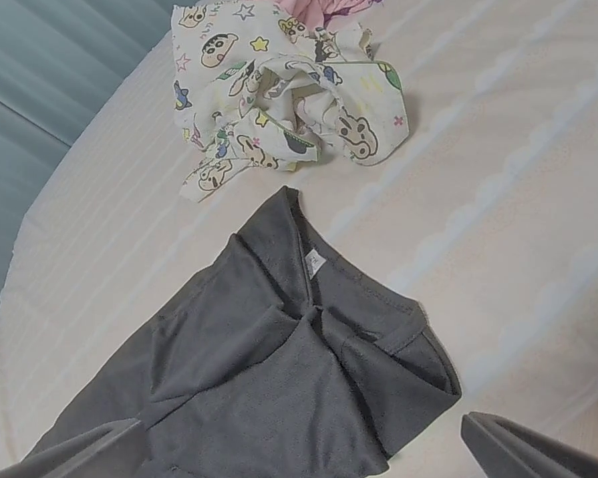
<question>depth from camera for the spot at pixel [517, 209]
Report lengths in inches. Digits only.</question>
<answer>7.8</answer>
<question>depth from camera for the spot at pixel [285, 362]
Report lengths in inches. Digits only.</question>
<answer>9.0</answer>
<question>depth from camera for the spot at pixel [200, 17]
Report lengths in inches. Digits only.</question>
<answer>16.2</answer>
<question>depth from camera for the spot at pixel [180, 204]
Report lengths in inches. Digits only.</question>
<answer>17.4</answer>
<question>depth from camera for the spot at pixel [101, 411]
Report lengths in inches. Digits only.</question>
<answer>13.4</answer>
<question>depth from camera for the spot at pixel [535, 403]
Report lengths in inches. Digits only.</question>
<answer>6.3</answer>
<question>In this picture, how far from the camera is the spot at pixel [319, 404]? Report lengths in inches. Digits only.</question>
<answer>7.8</answer>
